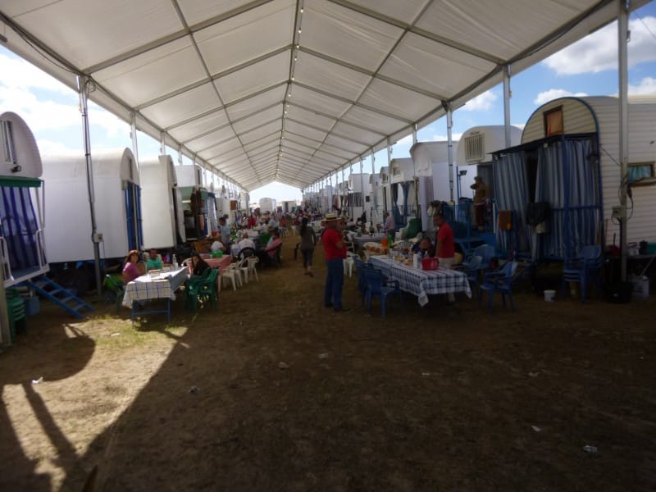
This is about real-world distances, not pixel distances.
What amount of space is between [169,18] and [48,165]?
179 inches

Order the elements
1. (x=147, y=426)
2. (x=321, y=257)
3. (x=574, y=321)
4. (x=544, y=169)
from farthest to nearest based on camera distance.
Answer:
(x=321, y=257) > (x=544, y=169) > (x=574, y=321) > (x=147, y=426)

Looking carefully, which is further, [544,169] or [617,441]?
[544,169]

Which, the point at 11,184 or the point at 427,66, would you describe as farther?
the point at 427,66

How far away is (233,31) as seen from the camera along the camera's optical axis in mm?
9031

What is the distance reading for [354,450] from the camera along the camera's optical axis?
3285 millimetres

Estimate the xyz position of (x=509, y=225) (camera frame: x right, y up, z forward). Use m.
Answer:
(3.39, 0.38, 8.67)

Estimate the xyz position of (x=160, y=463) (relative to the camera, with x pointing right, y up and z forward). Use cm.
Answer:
(-117, -152, 324)

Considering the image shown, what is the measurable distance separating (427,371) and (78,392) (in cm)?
355

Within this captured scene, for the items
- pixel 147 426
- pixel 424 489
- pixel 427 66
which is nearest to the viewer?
pixel 424 489

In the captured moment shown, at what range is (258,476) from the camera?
3021mm

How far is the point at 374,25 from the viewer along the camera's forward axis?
887cm

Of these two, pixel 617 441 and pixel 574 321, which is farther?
pixel 574 321

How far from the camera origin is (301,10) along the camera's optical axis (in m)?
8.96

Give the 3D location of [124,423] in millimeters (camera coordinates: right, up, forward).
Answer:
(-1721, -1500, 3922)

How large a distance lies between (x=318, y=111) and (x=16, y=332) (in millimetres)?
12573

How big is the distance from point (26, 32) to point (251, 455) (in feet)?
22.7

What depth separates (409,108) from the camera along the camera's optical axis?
45.9ft

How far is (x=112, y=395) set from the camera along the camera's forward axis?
4.59 metres

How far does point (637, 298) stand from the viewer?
7.23m

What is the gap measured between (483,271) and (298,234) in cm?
1884

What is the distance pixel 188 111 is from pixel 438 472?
12641mm

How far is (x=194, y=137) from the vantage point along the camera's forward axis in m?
17.4
